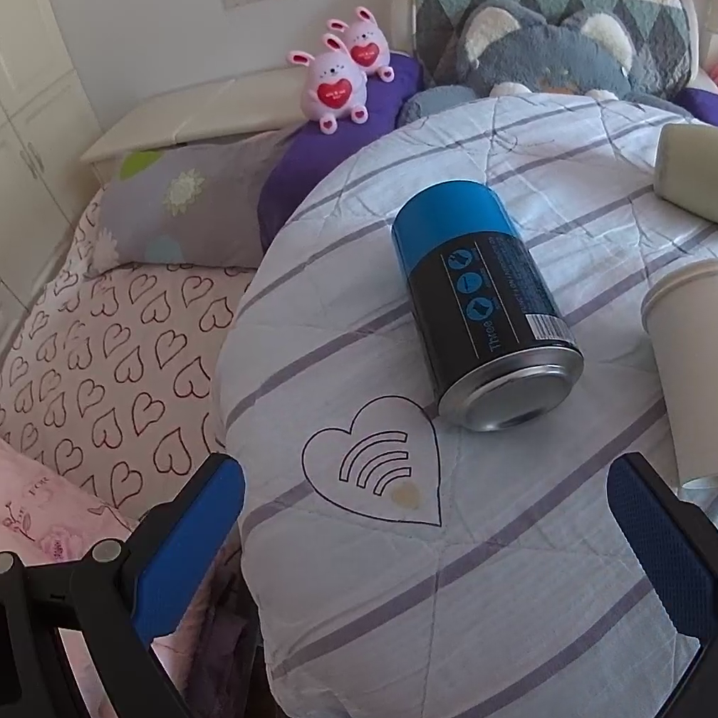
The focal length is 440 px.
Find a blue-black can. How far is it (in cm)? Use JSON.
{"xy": [501, 352], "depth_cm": 16.2}
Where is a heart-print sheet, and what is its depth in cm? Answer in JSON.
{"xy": [450, 590], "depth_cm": 16.0}
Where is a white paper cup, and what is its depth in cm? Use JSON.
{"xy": [707, 316], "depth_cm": 16.6}
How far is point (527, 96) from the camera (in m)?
0.409
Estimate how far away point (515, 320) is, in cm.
16.7
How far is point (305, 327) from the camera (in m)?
0.246
